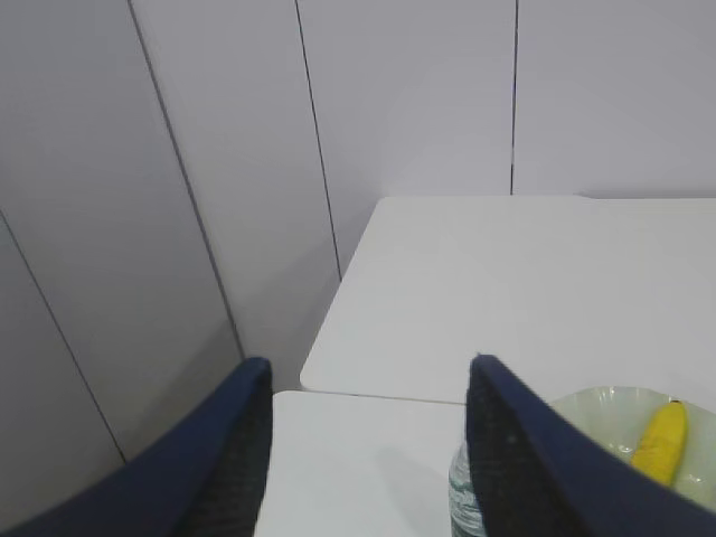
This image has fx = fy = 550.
Where is the bottle at (x=465, y=519) left-right relative to the gripper fingers, and how far? Measure in centimetres. Tell me briefly.
=> Should be 8.2 cm to the right.
Does pointing the jaws straight at the bottle at (x=465, y=519) require an upward or a downward shift in the gripper camera image? Tell me briefly.
=> Looks like down.
How far in the gripper's pointing direction does the bottle at (x=465, y=519) lie beyond the fingertips? Measure in centimetres. Tell me briefly.
=> 23.6 cm more.
